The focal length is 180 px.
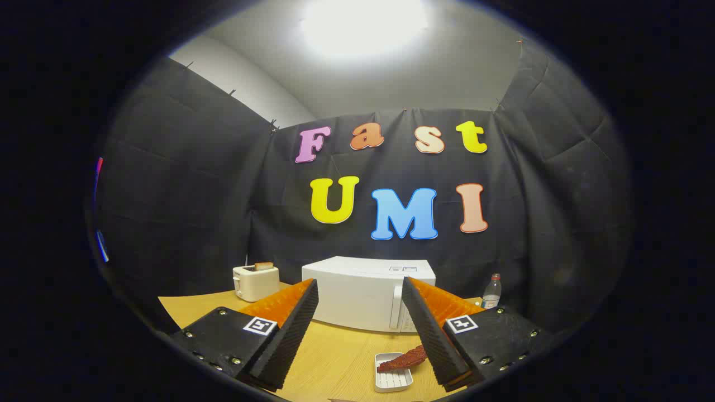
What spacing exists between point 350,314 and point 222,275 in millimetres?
895

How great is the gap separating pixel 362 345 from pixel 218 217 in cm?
106.8

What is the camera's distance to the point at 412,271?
502 millimetres

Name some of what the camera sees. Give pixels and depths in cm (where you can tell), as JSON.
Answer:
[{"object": "cream toaster", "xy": [255, 282], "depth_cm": 56.5}, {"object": "white microwave", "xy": [363, 295], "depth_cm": 44.7}, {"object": "clear plastic bottle", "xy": [491, 292]}, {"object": "small white tray", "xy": [393, 379]}, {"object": "wooden table", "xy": [335, 358]}]

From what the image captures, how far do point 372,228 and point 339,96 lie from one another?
2.441 metres

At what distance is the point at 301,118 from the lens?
2.372 meters

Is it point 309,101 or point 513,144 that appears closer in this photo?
point 513,144

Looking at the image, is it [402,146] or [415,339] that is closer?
[415,339]

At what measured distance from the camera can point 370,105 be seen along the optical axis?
7.860 ft

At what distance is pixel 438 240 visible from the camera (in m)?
0.831

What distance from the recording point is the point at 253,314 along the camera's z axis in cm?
7.7

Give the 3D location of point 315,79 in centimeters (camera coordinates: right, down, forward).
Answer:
(-65.2, -203.5, 185.8)

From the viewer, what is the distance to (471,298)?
0.642 meters

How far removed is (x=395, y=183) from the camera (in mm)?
973

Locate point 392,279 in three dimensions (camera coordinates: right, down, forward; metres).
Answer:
(0.077, 0.211, 0.436)

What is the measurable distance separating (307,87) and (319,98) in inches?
12.44

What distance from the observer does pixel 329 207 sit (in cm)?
102.9

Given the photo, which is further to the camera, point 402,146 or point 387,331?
point 402,146
